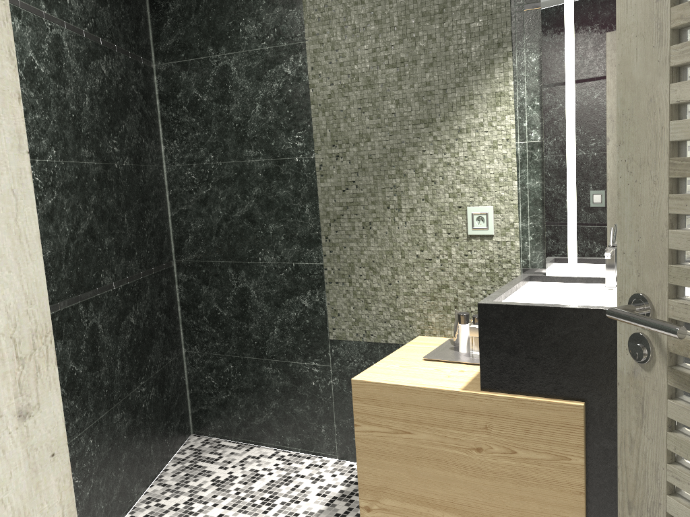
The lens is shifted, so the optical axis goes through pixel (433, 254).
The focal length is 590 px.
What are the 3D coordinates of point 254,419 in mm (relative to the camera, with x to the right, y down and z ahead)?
(-1031, 950, 3387)

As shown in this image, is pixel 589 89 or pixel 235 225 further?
pixel 235 225

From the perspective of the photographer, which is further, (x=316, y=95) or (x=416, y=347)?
(x=316, y=95)

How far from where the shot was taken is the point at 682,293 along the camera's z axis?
3.61ft

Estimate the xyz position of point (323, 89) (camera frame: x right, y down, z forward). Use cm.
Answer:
(-54, -81, 290)

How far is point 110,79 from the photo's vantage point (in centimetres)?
281

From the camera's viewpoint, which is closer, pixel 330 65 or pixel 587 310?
pixel 587 310

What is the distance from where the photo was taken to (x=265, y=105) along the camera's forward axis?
3056 millimetres

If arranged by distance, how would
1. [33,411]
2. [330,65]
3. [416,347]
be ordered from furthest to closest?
[330,65] > [416,347] > [33,411]

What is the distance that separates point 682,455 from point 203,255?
2.90 m

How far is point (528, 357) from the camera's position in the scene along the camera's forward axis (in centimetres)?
203

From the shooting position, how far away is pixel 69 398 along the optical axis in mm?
2328

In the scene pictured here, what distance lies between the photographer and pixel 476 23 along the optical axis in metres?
2.56

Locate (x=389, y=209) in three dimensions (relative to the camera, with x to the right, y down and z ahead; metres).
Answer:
(-0.21, -0.22, 2.85)

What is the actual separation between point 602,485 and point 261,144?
2291 mm

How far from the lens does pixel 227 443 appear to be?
3455mm

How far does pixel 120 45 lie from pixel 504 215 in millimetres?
2080

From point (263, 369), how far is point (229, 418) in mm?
430

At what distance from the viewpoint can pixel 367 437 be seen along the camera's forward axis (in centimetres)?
231

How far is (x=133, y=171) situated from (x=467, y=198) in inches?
67.6

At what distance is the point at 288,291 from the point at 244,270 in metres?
0.31

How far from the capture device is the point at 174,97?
10.8 ft

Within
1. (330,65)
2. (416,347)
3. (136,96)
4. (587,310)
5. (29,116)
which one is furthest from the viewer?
(136,96)
